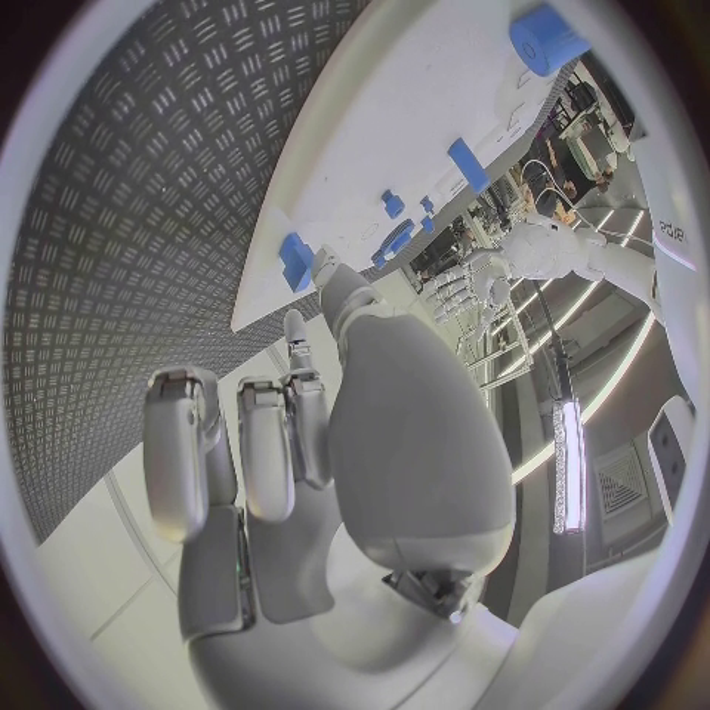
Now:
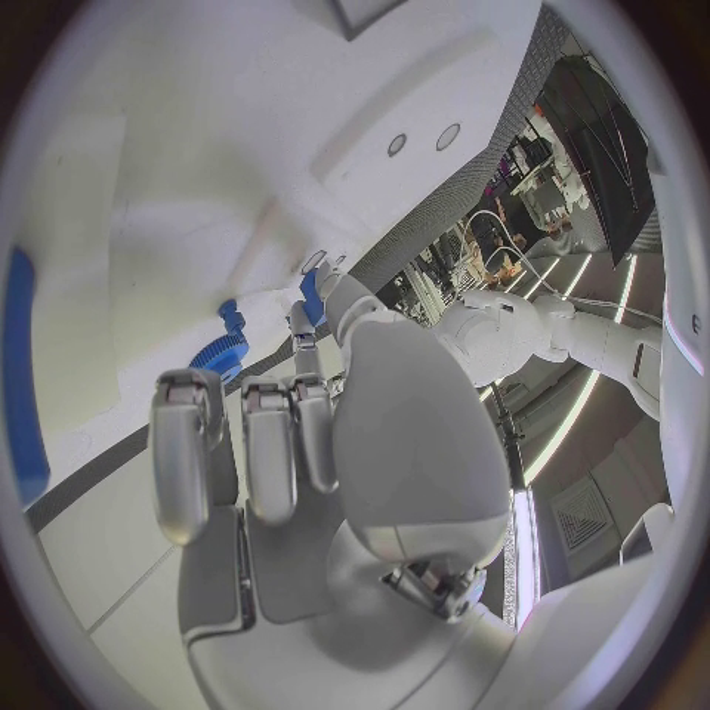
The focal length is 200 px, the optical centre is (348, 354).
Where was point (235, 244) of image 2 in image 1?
[447, 168]
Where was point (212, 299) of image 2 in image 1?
[425, 190]
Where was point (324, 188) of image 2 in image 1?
[474, 153]
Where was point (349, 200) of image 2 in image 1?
[477, 157]
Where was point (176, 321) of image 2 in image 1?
[415, 195]
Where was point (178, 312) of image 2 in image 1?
[419, 190]
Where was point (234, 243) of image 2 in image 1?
[447, 167]
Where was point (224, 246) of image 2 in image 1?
[445, 167]
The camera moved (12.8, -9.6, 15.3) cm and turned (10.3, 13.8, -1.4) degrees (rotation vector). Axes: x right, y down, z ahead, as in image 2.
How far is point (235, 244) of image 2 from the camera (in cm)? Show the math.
Match in image 1: (447, 168)
Lens distortion: too large to triangulate
Depth: about 8.4 cm
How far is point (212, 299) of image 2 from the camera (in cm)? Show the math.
Match in image 1: (425, 190)
Lens distortion: too large to triangulate
Depth: about 10.3 cm
